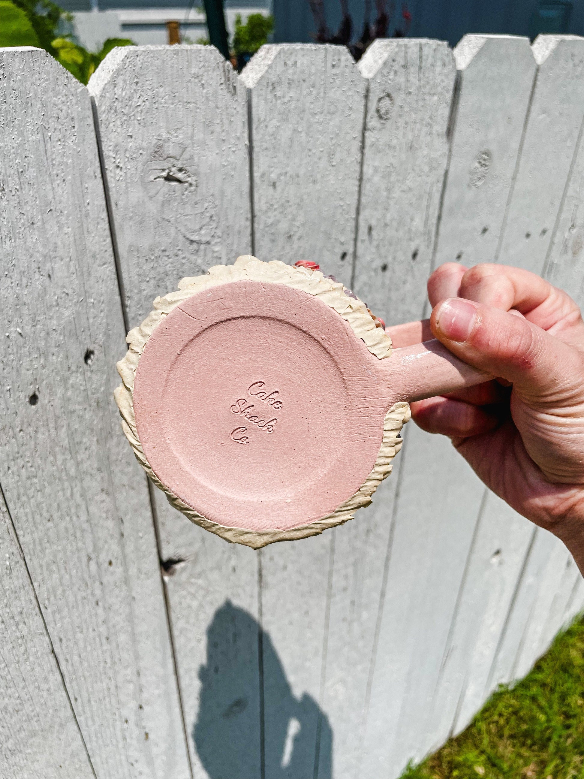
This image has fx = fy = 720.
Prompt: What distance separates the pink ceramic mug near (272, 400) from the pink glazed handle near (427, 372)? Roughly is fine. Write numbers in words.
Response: Fifty-three millimetres

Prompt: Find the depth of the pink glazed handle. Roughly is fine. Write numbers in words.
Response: Two hundred forty-two millimetres

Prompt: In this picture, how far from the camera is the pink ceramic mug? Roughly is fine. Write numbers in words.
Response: Two hundred thirty-eight millimetres

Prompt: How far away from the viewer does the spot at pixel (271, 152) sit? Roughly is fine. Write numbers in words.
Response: Two hundred seventy-three millimetres

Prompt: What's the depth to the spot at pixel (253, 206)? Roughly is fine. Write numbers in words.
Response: Two hundred seventy-nine millimetres

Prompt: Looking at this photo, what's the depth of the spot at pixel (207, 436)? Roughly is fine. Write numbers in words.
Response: Two hundred forty-one millimetres

